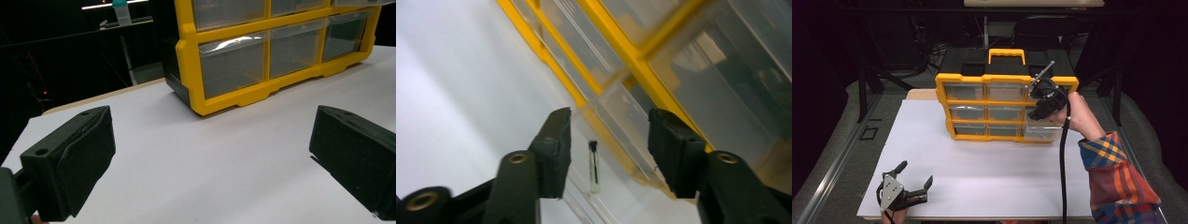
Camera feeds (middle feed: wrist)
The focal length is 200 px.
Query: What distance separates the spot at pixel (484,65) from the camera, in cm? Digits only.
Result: 31.9
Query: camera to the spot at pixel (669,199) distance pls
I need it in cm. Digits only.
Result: 33.9
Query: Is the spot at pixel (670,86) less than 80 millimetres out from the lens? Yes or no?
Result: no
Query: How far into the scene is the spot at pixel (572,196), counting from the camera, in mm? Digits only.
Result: 312
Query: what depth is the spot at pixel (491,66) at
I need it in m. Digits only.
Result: 0.321
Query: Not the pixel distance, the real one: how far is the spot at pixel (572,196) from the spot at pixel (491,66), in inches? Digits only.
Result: 9.5
